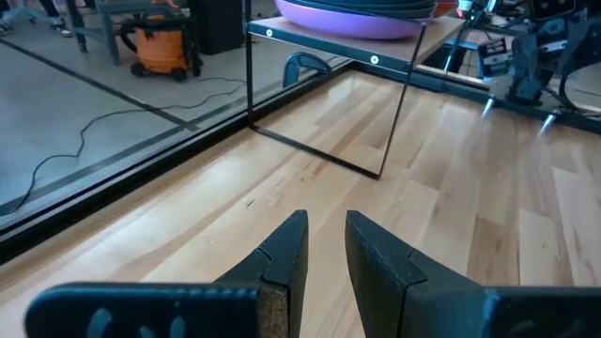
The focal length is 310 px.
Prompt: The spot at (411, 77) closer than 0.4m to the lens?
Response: No

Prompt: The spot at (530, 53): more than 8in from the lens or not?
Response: Yes

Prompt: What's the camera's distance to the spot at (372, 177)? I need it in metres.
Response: 0.381m

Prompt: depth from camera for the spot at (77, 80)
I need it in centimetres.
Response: 262.9cm

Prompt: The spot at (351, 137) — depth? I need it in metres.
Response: 0.462m

